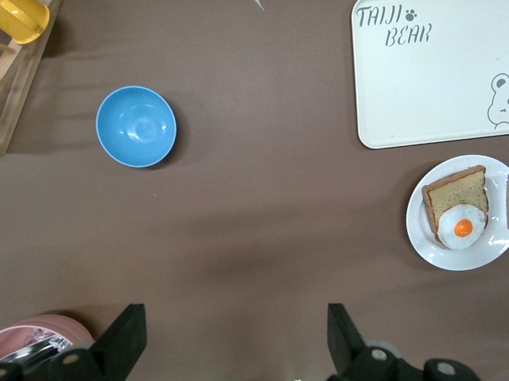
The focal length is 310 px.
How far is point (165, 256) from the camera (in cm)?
61.0
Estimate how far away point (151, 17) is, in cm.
53.4
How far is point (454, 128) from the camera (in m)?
0.569
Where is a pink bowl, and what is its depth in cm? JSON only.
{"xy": [20, 331], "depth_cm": 59.2}
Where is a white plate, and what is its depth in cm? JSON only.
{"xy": [490, 246], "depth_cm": 60.0}
